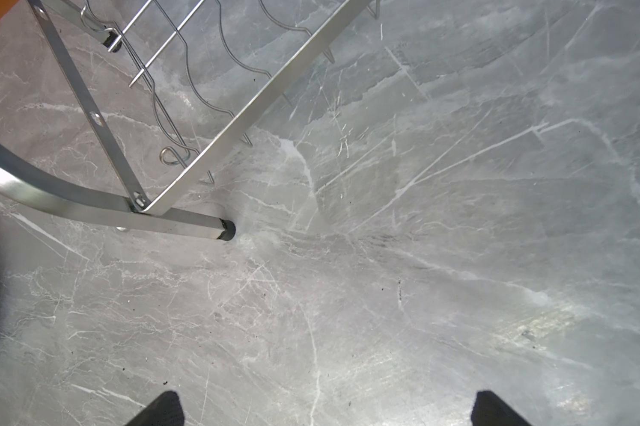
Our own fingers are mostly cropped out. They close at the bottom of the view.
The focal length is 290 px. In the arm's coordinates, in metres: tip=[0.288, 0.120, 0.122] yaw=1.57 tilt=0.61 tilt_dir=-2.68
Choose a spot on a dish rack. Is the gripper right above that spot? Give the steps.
Dish rack: at (0, 170)
Where the gripper would land: (381, 333)
Offset right in the image ≈ -0.132 m
Offset up in the image ≈ 0.079 m
Image right, in the arm's axes = (cos(yaw), sin(yaw)) = (cos(1.57), sin(1.57)) = (0.001, 1.000)
Image up, in the arm's axes = (-sin(yaw), cos(yaw)) = (-1.000, 0.001)
Move = offset right · image right + offset up · image up = -0.132 · (0.001, 1.000) + 0.079 · (-1.000, 0.001) = (-0.079, -0.132) m
Goal = tip + move = (0.288, 0.120) + (-0.079, -0.132) = (0.209, -0.012) m
Length of the move = √((-0.079)² + (-0.132)²) = 0.154 m
Lined up (within 0.02 m)? 0.154 ≥ 0.02, so no
